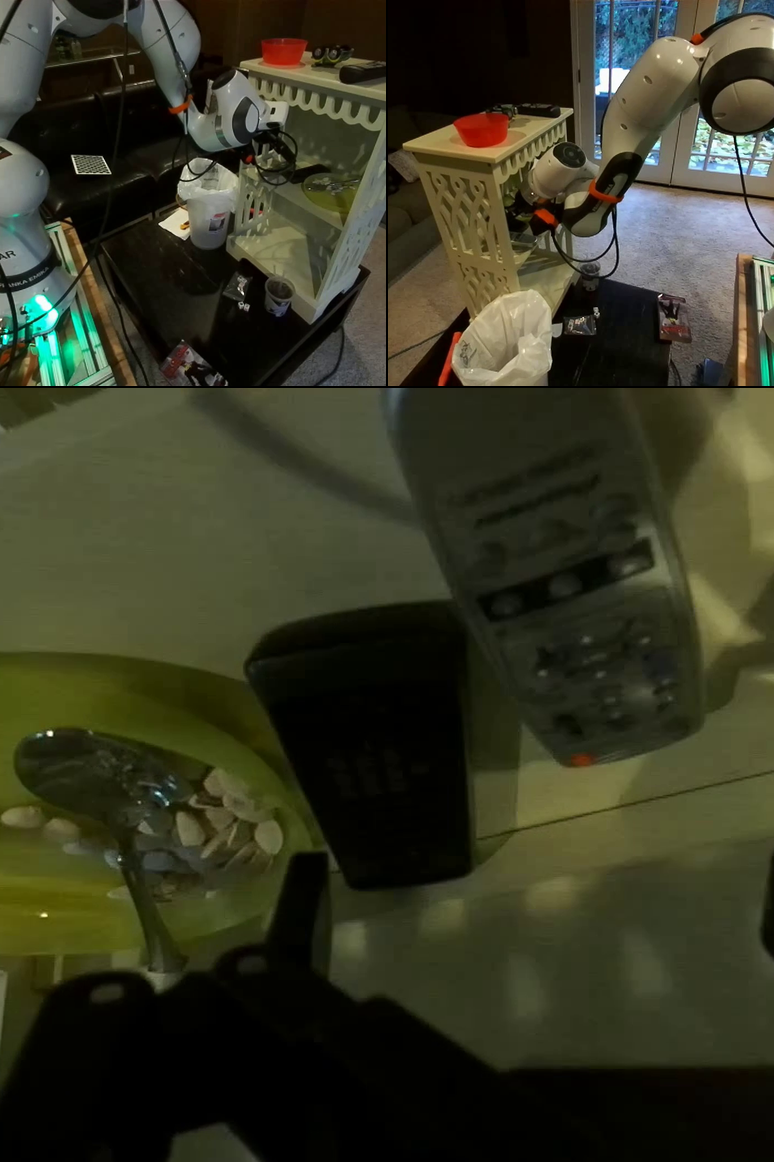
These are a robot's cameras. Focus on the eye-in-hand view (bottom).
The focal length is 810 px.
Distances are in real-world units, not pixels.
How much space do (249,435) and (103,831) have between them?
6.26 inches

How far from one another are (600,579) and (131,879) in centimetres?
18.3

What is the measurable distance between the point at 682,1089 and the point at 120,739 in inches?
6.69

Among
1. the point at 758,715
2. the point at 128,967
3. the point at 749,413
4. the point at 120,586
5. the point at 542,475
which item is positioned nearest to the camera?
the point at 542,475

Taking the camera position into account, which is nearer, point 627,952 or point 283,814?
point 283,814

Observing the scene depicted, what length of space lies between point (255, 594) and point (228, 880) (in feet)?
0.46

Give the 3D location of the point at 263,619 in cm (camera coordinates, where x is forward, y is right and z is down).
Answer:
(19.7, -3.0, -3.7)

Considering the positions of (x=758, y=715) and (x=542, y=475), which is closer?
(x=542, y=475)

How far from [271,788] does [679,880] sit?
16.2 centimetres

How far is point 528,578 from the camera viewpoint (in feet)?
0.47

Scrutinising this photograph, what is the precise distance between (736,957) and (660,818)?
0.190ft

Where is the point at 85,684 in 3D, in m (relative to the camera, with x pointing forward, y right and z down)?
(0.204, -0.075, -0.023)

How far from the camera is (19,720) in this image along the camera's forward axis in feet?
0.66

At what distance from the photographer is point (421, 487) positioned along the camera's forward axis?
0.13 m

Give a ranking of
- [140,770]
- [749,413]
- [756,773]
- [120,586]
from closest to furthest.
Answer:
[749,413] < [120,586] < [140,770] < [756,773]

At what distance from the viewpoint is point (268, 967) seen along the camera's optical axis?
11.4 centimetres

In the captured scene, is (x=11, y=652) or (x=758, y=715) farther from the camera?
(x=758, y=715)

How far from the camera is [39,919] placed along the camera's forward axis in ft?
1.10

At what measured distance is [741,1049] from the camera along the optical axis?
28.2cm

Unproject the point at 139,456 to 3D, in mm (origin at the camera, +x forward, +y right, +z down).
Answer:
(152, -46, -59)

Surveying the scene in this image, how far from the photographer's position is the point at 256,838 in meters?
0.28

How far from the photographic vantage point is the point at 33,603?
0.18 metres

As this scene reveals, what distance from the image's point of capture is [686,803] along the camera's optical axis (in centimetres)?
31.2
